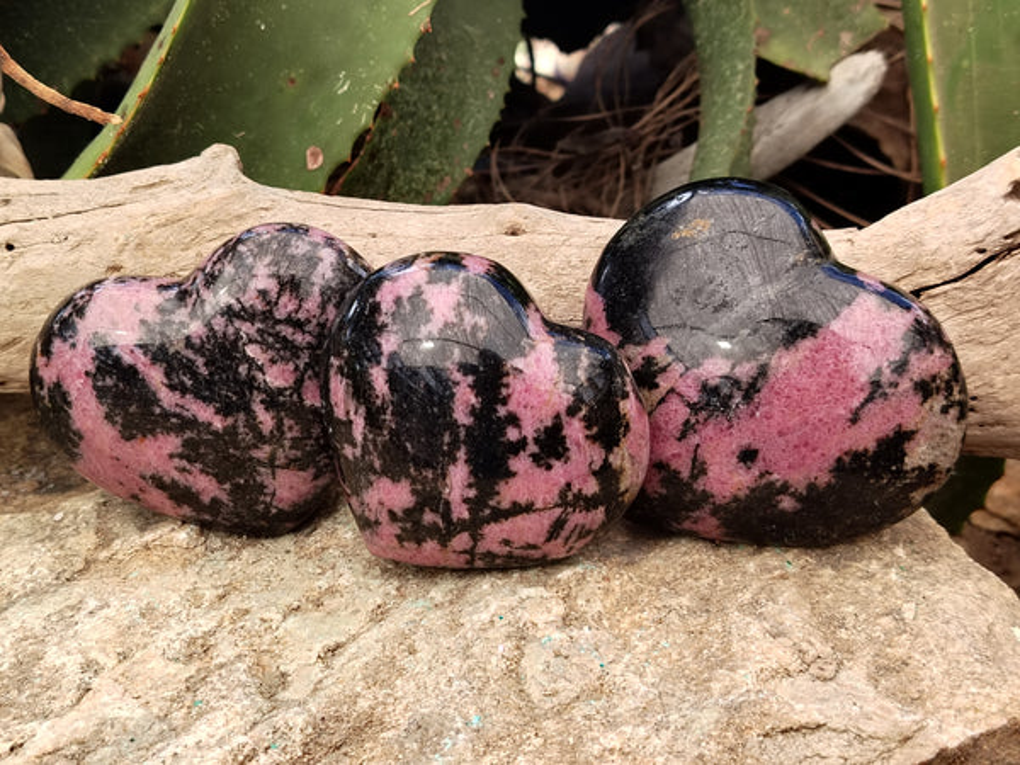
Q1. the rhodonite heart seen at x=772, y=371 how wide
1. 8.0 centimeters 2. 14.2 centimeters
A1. 1. 8.0 centimeters

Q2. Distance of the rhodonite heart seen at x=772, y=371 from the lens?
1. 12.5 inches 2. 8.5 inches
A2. 1. 12.5 inches

